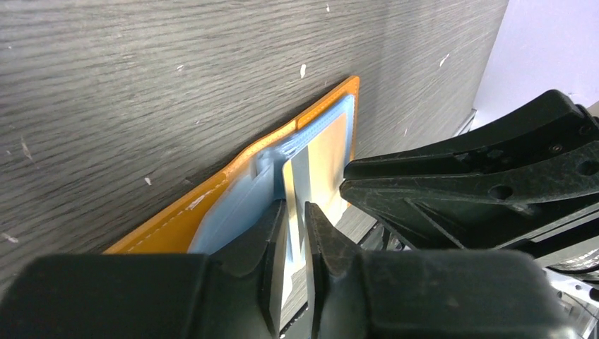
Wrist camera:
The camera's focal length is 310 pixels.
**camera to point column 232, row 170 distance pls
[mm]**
120 mm, roughly.

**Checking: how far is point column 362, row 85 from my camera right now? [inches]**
Around 7.4 in.

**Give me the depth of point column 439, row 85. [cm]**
Roughly 33.1 cm.

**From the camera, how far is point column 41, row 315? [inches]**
That's 1.2 in.

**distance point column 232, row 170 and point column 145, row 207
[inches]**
Best guess: 1.3 in.

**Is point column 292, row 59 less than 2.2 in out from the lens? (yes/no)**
No

